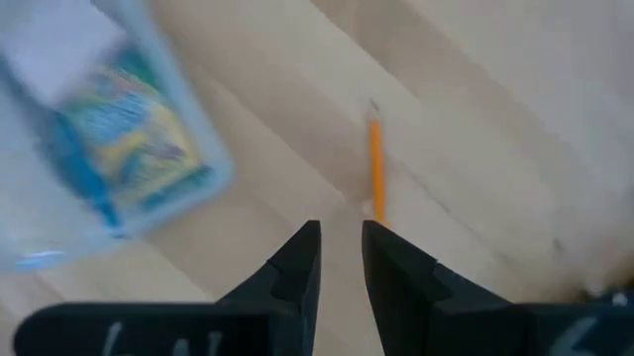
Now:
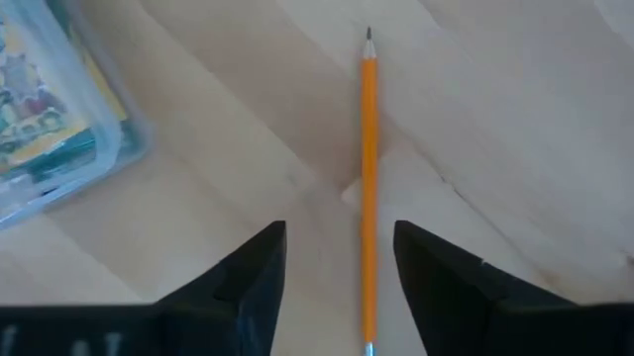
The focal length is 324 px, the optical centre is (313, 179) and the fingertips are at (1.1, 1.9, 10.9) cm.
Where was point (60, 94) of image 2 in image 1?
[181, 146]
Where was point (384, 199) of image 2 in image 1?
[391, 212]
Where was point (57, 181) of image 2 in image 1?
[170, 204]
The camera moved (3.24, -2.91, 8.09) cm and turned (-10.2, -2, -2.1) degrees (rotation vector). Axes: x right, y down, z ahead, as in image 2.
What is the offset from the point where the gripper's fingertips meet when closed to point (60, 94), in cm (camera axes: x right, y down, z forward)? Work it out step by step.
Match in image 1: (181, 146)
Lens distortion: small
Corrected for the turn = (181, 146) rotated by (10.2, 2, 2.1) degrees = (192, 82)
Shift in x = 192 - 60 = 132 px
Pixels from centre = 192 - 313 = -121 px
Depth = (focal length * move right - pixels from centre * move ahead) / shift = (324 * 3.24 - (-121) * 8.09) / 132 = (1049.76 - (-978.89)) / 132 = 2028.65 / 132 = 15.4 cm
Right of the camera ~ -12.2 cm
Down from the camera ~ -4.1 cm
From the fingertips = (right, down, depth) - fingertips = (-12.2, -4.1, 15.4) - (1.1, 1.9, 10.9) = (-13.3, -6.0, 4.5) cm
If I closed now, would that point be between the fingertips? no
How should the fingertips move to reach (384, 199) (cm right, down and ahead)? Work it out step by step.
Match in image 1: (391, 212)
Lens distortion: small
Corrected for the turn = (391, 212) rotated by (10.2, 2, 2.1) degrees = (403, 157)
Shift in y = 157 - 199 = -42 px
Pixels from centre = 157 - 179 = -22 px
Depth = (focal length * move down - pixels from centre * move ahead) / shift = (324 * (-2.91) - (-22) * 8.09) / (-42) = (-942.84 - (-177.98)) / (-42) = -764.86 / (-42) = 18.2 cm
Right of the camera = (x - centre x) * depth / focal length = (384 - 313) * 18.2 / 324 = 4.0 cm
Down from the camera = (y - centre y) * depth / focal length = (199 - 179) * 18.2 / 324 = 1.1 cm
From the fingertips = (right, down, depth) - fingertips = (4.0, 1.1, 18.2) - (1.1, 1.9, 10.9) = (2.9, -0.8, 7.3) cm
If I closed now, would that point be between the fingertips? no
